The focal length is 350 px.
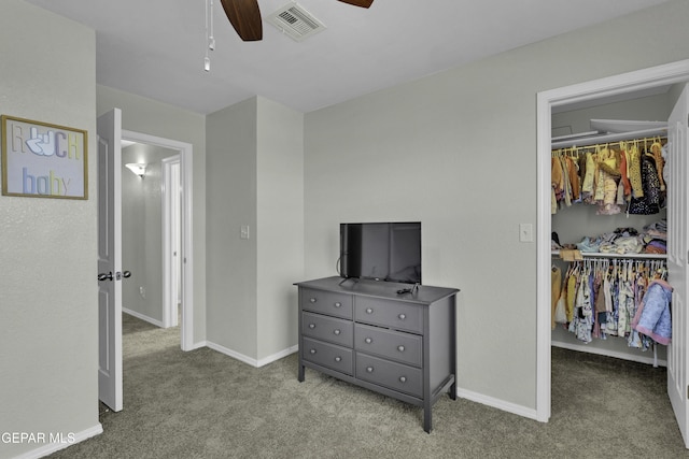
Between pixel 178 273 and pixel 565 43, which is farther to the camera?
pixel 178 273

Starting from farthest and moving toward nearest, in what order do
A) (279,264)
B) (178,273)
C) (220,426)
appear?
(178,273) > (279,264) > (220,426)

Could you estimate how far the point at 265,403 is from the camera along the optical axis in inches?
97.7

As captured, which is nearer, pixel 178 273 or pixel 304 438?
pixel 304 438

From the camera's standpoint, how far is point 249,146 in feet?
10.6

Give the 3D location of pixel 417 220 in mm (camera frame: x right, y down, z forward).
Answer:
(584, -69, 2805)

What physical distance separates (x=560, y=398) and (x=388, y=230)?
1718mm

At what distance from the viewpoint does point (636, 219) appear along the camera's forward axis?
10.6 feet

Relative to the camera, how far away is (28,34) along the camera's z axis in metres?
1.89

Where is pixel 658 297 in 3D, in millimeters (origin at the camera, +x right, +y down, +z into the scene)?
(2222, 480, 2473)

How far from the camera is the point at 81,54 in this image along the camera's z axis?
6.79 feet

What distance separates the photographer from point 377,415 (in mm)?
2311

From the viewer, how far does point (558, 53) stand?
2.19 meters

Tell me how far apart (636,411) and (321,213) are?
9.24 ft

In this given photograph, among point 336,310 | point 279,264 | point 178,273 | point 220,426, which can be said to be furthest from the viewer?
point 178,273

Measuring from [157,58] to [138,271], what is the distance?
10.5 ft

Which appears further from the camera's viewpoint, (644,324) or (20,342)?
(644,324)

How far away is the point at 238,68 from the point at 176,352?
108 inches

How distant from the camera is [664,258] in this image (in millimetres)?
2982

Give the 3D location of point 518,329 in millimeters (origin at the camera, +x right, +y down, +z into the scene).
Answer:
(1163, 670, 2336)

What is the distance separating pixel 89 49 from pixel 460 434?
3.21m

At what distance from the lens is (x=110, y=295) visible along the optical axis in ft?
7.72

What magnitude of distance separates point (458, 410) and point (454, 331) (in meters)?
0.52
